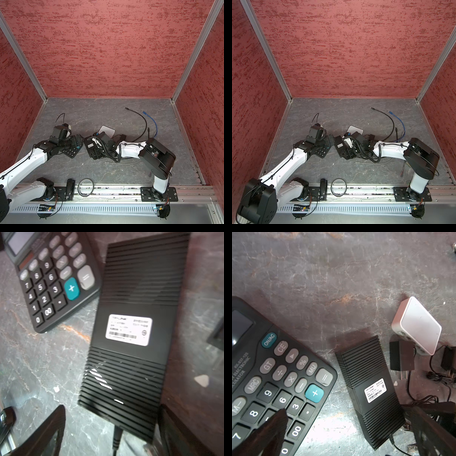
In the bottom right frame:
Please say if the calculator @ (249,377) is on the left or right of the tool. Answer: left
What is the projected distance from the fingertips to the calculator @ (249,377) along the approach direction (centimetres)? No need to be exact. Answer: ~4 centimetres
